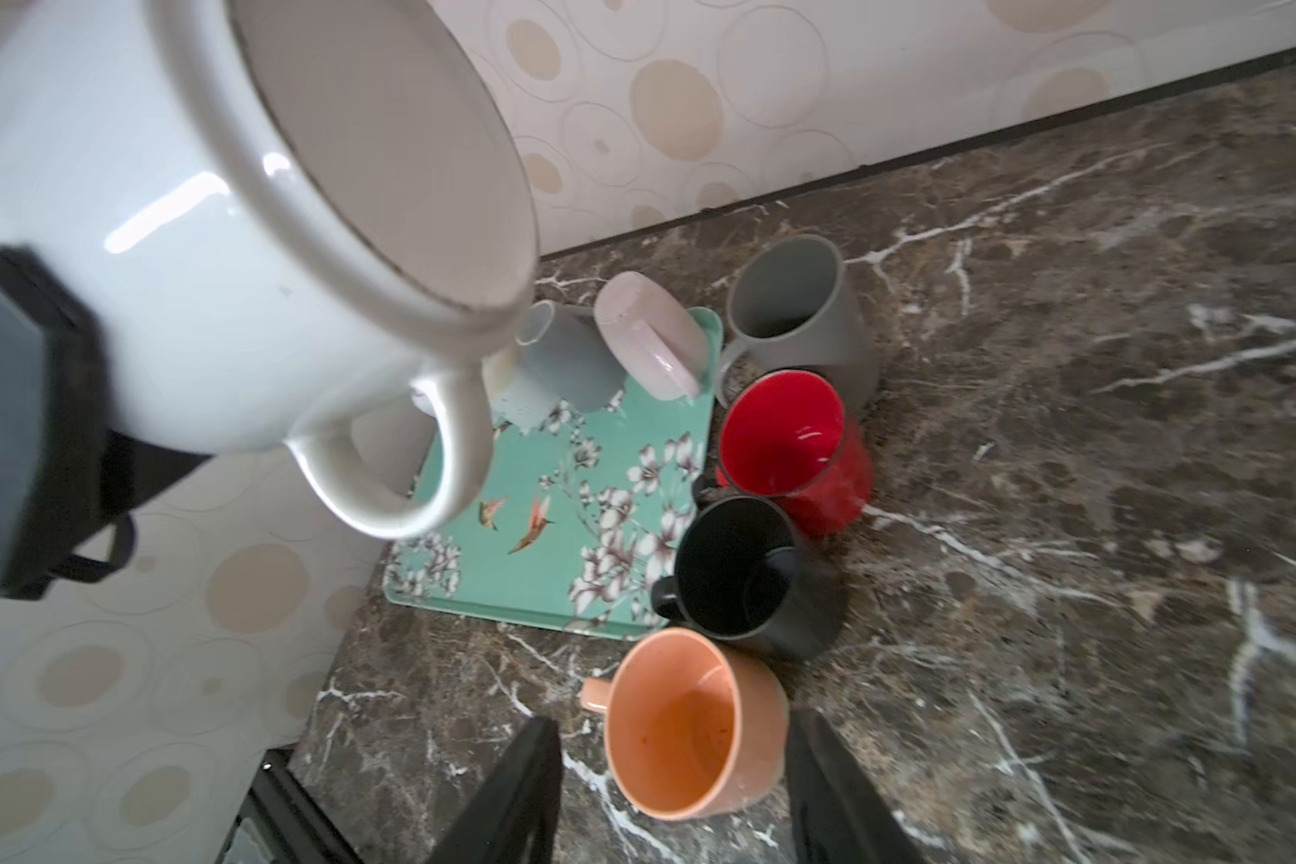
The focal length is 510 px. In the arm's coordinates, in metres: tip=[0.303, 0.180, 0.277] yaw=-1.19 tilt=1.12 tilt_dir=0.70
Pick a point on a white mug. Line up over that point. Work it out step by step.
White mug: pixel (283, 224)
Where the gripper would land: (925, 766)
Offset right in the image: about -0.016 m
Offset up in the image: about 0.060 m
Image right, in the arm's axes = (cos(yaw), sin(yaw)) = (cos(-1.19), sin(-1.19)) = (0.372, -0.928)
Image up, in the arm's axes = (-sin(yaw), cos(yaw)) = (0.928, 0.372)
Move = offset right * image right + offset up * image up = -0.016 * (0.372, -0.928) + 0.060 * (0.928, 0.372) = (0.050, 0.037) m
Target = tip + move = (0.303, 0.180) + (0.050, 0.037) = (0.353, 0.217) m
Distance to move = sqrt(0.050^2 + 0.037^2) = 0.062 m
Lined up to begin with (within 0.02 m)? 0.062 >= 0.02, so no
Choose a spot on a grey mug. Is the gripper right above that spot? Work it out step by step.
Grey mug: pixel (807, 288)
Where the gripper would land: (925, 766)
Offset right in the image: about 0.005 m (measured in the arm's xy plane; from this camera angle, the point appears left of the landing spot)
Offset up in the image: about 0.277 m
Image right, in the arm's axes = (cos(yaw), sin(yaw)) = (cos(-1.19), sin(-1.19)) = (0.372, -0.928)
Image up, in the arm's axes = (-sin(yaw), cos(yaw)) = (0.928, 0.372)
Move = offset right * image right + offset up * image up = 0.005 * (0.372, -0.928) + 0.277 * (0.928, 0.372) = (0.259, 0.098) m
Target = tip + move = (0.303, 0.180) + (0.259, 0.098) = (0.562, 0.278) m
Distance to move = sqrt(0.259^2 + 0.098^2) = 0.277 m
Lined up (within 0.02 m)? 0.277 >= 0.02, so no
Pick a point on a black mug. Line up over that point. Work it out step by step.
Black mug: pixel (757, 590)
Where the gripper would land: (925, 766)
Offset right in the image: about -0.087 m
Offset up in the image: about 0.107 m
Image right, in the arm's axes = (cos(yaw), sin(yaw)) = (cos(-1.19), sin(-1.19)) = (0.372, -0.928)
Image up, in the arm's axes = (-sin(yaw), cos(yaw)) = (0.928, 0.372)
Move = offset right * image right + offset up * image up = -0.087 * (0.372, -0.928) + 0.107 * (0.928, 0.372) = (0.067, 0.121) m
Target = tip + move = (0.303, 0.180) + (0.067, 0.121) = (0.370, 0.301) m
Distance to move = sqrt(0.067^2 + 0.121^2) = 0.138 m
Lined up to begin with (within 0.02 m)? 0.138 >= 0.02, so no
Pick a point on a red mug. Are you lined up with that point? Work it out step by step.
Red mug: pixel (792, 448)
Where the gripper would land: (925, 766)
Offset right in the image: about -0.043 m
Offset up in the image: about 0.200 m
Image right, in the arm's axes = (cos(yaw), sin(yaw)) = (cos(-1.19), sin(-1.19)) = (0.372, -0.928)
Image up, in the arm's axes = (-sin(yaw), cos(yaw)) = (0.928, 0.372)
Move = offset right * image right + offset up * image up = -0.043 * (0.372, -0.928) + 0.200 * (0.928, 0.372) = (0.170, 0.114) m
Target = tip + move = (0.303, 0.180) + (0.170, 0.114) = (0.473, 0.294) m
Distance to move = sqrt(0.170^2 + 0.114^2) = 0.205 m
Lined up (within 0.02 m)? 0.205 >= 0.02, so no
